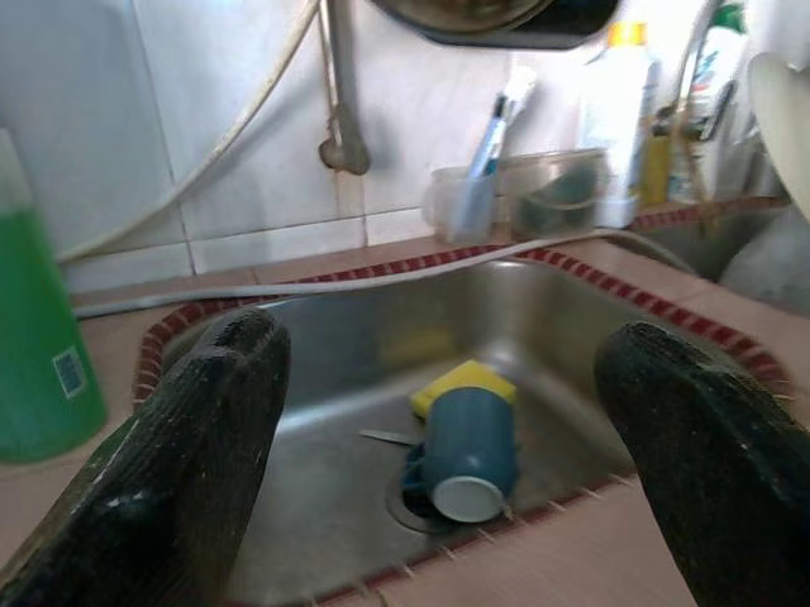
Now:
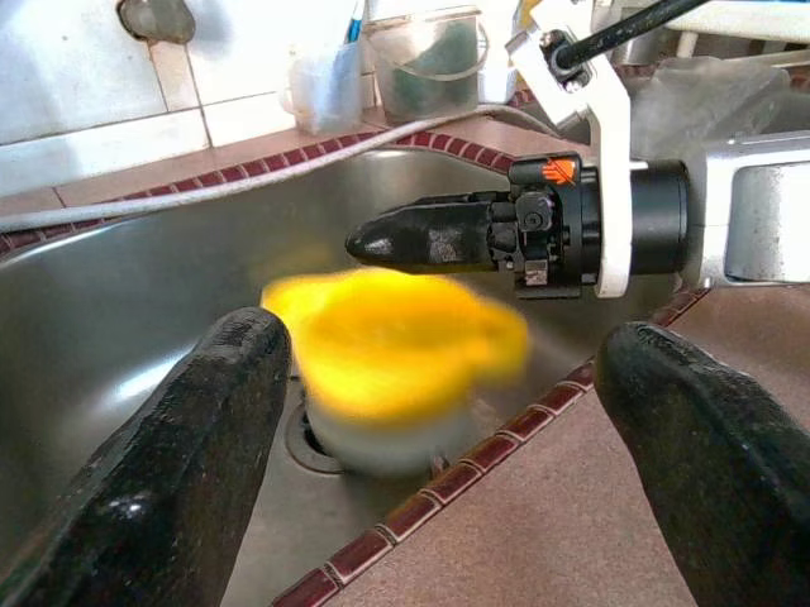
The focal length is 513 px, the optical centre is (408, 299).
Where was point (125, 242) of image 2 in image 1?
[293, 314]
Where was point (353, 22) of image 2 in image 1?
[490, 160]
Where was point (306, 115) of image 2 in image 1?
[444, 228]
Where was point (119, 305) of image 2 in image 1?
hidden
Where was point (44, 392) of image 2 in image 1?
hidden
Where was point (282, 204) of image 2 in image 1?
[414, 297]
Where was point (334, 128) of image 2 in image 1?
[466, 239]
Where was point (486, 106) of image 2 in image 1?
[603, 230]
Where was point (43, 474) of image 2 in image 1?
hidden
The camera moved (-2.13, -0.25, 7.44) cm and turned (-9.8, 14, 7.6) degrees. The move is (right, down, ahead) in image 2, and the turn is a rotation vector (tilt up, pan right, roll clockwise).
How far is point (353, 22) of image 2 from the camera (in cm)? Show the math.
Same point in image 1: (490, 160)
Lens distortion: small
Without the rotation = (490, 160) rotated by (9.8, -14, -7.6) degrees = (339, 59)
Disparity in y = 59 − 22 = 37 px
Pixels from centre = 59 − 299 = -240 px
Depth = (focal length × move down − pixels from centre × move ahead) / disparity = (513 × (-0.25) − (-240) × 7.44) / 37 = (-128.25 − (-1785.6)) / 37 = 1657.35 / 37 = 44.8 cm
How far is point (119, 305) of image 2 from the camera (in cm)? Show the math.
Same point in image 1: hidden, so can't triangulate
Depth ≈ 38.9 cm
